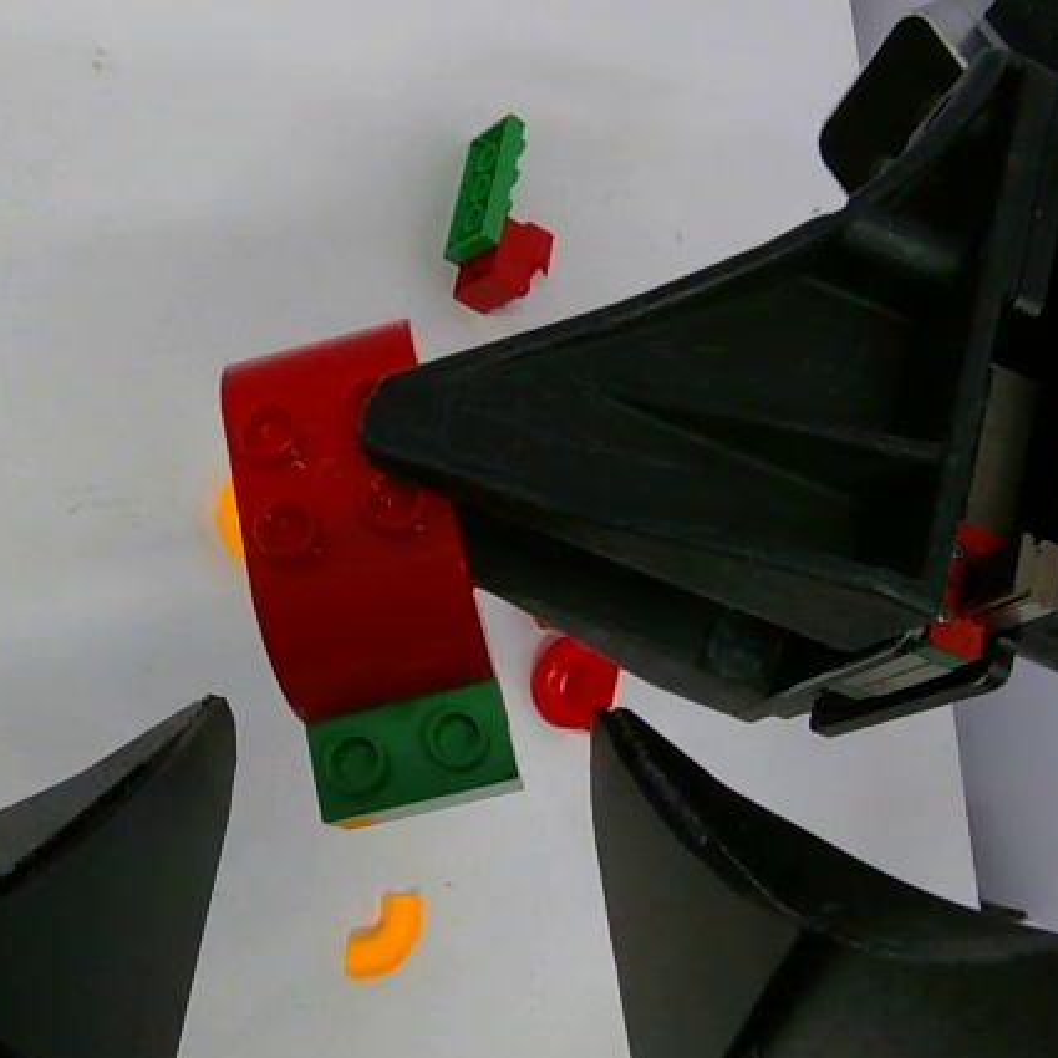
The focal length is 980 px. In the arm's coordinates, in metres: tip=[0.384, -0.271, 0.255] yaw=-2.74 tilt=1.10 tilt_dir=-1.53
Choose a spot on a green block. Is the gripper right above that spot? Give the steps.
Green block: at (481, 212)
Where the gripper would land: (408, 719)
Gap right in the picture: about 0.162 m
Gap up in the picture: about 0.220 m
Picture right, in the arm's axes = (cos(yaw), sin(yaw)) = (cos(-2.74), sin(-2.74)) = (-0.920, -0.391)
Picture up, in the arm's axes = (-sin(yaw), cos(yaw)) = (0.391, -0.920)
Move = gap right * picture right + gap up * picture up = 0.162 * (-0.920, -0.391) + 0.220 * (0.391, -0.920) = (-0.063, -0.266) m
Goal = tip + move = (0.384, -0.271) + (-0.063, -0.266) = (0.321, -0.537) m
Distance to move = sqrt((-0.063)^2 + (-0.266)^2) = 0.273 m
Lined up (within 0.02 m)? 0.273 >= 0.02, so no
